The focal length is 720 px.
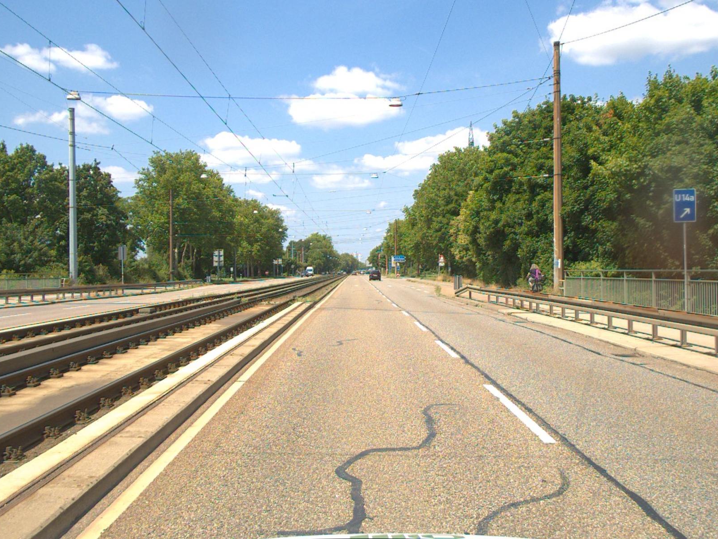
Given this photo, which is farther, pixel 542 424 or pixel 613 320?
pixel 613 320

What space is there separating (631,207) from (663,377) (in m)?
25.7

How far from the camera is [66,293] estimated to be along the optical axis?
135 ft

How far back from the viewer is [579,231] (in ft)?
122

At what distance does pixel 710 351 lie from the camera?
12370mm

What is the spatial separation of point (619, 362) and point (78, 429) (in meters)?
8.45

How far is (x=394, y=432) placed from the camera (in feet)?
22.0

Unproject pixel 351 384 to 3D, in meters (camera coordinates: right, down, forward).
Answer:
(-0.09, 1.42, 9.37)

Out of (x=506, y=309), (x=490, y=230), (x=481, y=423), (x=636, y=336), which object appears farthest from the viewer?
(x=490, y=230)

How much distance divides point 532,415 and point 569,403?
3.09 ft

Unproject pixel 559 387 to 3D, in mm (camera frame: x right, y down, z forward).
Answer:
(2614, 1465, 9424)

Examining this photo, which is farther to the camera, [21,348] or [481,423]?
[21,348]

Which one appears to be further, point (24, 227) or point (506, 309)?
point (24, 227)

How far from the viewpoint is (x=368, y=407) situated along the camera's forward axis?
786 cm

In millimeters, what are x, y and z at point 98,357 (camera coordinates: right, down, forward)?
(-4293, 1386, 11987)

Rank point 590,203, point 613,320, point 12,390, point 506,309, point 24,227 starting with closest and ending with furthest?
point 12,390
point 613,320
point 506,309
point 590,203
point 24,227

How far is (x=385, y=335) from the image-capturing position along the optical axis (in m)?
16.1

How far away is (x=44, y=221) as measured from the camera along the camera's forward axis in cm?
5653

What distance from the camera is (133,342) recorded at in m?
13.8

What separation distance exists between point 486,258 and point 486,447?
51.7 m

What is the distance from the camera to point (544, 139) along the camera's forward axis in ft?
147

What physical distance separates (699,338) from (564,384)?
653cm

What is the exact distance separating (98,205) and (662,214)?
50.7 m
